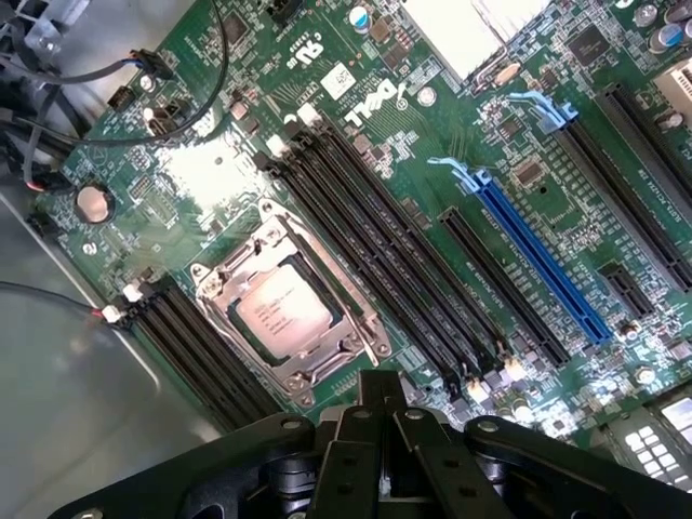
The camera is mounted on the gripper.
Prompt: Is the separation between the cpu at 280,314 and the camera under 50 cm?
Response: Yes

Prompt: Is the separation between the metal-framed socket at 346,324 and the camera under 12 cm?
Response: No

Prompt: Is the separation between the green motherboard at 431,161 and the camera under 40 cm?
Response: Yes

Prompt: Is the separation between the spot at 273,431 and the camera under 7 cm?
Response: No

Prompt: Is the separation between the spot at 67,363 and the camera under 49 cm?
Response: Yes

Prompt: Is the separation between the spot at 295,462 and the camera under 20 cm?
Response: Yes

